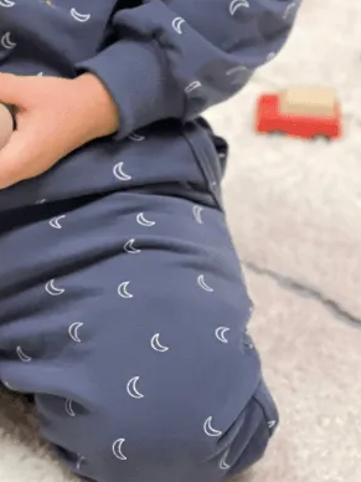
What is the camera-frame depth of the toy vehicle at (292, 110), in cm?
170.6
